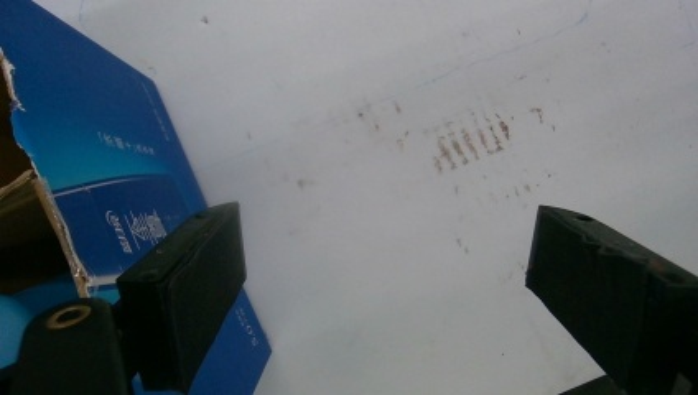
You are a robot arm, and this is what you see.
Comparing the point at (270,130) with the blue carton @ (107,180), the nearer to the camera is the blue carton @ (107,180).
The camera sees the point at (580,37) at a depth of 31.0cm.
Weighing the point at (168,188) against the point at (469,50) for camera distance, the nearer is the point at (168,188).
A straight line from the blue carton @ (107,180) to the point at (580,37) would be 37.2cm long.
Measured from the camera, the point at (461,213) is 30.8cm away.
